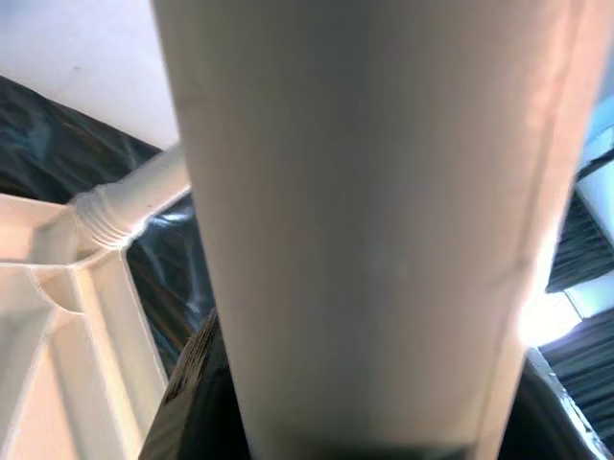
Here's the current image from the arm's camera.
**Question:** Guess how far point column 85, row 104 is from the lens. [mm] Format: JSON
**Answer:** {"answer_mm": 430}

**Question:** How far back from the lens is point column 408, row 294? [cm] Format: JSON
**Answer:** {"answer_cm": 4.7}

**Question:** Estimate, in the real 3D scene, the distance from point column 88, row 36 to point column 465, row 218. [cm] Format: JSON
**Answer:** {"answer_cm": 44.5}

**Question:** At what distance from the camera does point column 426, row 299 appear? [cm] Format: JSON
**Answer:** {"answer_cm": 4.7}

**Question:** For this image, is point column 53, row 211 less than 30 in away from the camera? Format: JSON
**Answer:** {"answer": true}

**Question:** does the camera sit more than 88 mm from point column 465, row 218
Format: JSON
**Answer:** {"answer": false}

